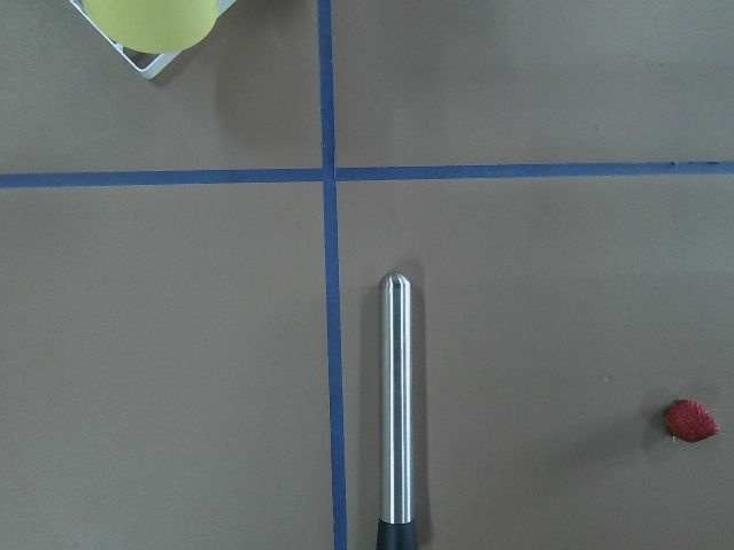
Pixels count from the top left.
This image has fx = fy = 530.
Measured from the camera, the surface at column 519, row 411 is 0.395 metres away.
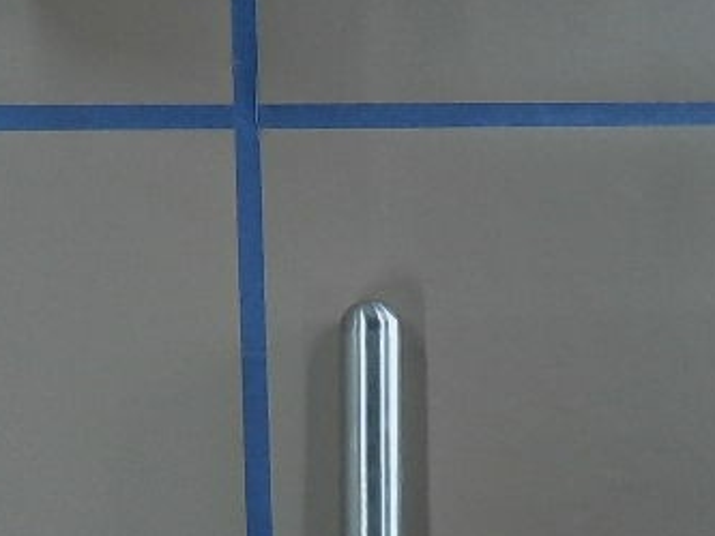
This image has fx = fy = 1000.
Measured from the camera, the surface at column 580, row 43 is 0.408 metres away.
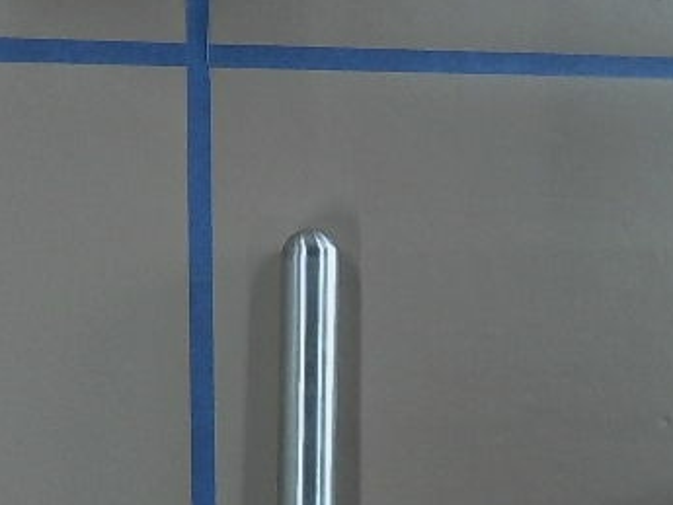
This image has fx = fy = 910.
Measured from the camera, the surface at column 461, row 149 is 0.395 metres away.
